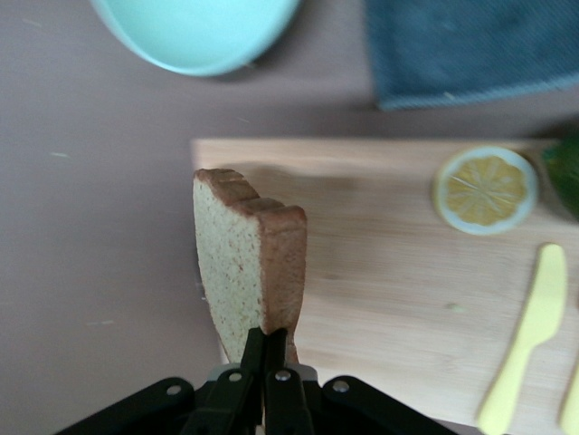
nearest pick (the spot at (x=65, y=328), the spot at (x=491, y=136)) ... the spot at (x=491, y=136)
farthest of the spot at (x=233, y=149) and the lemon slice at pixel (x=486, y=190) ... the spot at (x=233, y=149)
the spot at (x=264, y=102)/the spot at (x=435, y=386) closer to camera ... the spot at (x=264, y=102)
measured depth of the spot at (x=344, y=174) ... 25 cm
